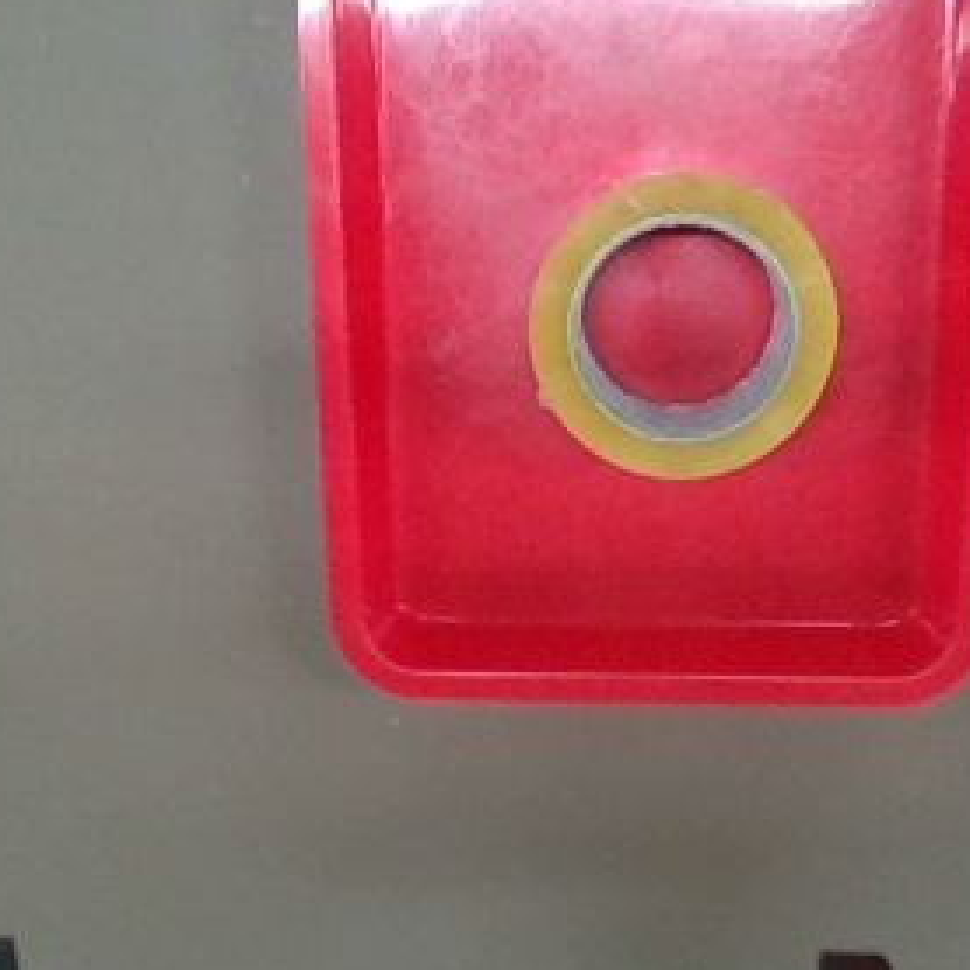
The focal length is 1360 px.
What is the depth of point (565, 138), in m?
0.519
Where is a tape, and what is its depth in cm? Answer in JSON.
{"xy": [663, 439], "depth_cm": 52.9}
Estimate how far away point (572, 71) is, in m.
0.513
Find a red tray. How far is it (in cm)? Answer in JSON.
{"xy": [586, 26], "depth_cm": 50.8}
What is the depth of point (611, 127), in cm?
51.7
